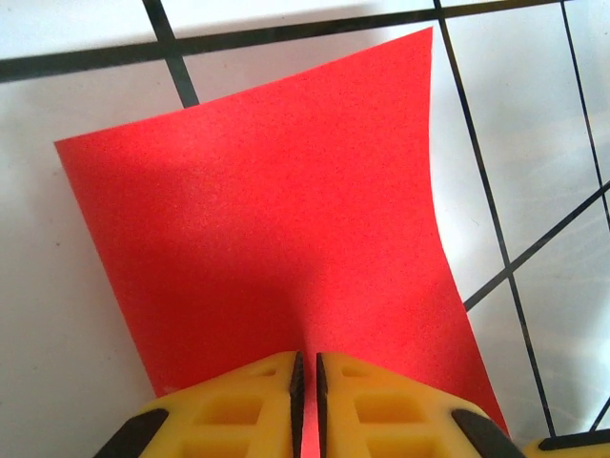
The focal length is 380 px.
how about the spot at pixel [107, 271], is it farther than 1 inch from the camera yes
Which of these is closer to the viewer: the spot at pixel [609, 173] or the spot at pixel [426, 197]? The closer one is the spot at pixel [426, 197].
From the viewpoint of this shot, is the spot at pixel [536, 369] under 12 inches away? yes
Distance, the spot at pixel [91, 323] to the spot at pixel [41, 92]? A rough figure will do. About 2 inches, straight-line.
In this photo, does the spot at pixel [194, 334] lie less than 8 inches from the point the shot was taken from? yes
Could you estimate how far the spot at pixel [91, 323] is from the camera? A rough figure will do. About 3 inches from the camera.
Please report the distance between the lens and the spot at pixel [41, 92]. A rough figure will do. The depth is 3 inches.
